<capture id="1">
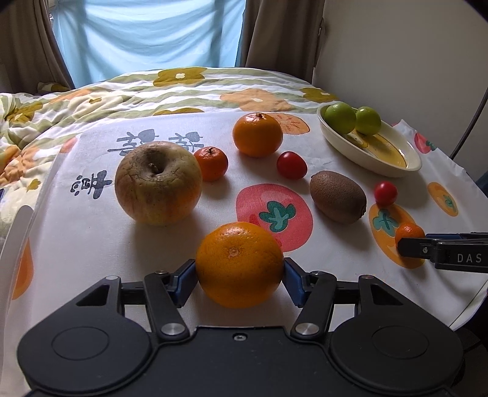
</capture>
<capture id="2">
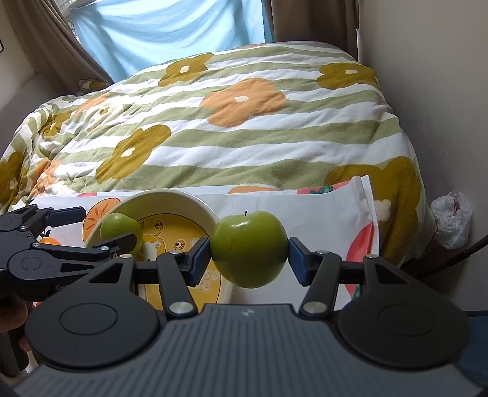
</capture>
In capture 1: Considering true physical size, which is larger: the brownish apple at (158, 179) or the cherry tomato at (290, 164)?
The brownish apple.

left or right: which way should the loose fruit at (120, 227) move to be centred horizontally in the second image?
Right.

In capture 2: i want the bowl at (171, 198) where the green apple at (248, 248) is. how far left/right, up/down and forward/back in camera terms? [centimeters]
8.9cm to the right, then 2.0cm down, then 13.4cm back.

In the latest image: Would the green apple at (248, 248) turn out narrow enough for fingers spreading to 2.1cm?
No.

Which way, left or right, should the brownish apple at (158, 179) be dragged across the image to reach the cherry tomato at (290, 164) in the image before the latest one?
Right.

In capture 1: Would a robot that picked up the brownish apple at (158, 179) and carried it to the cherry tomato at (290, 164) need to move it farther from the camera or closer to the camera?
Farther.

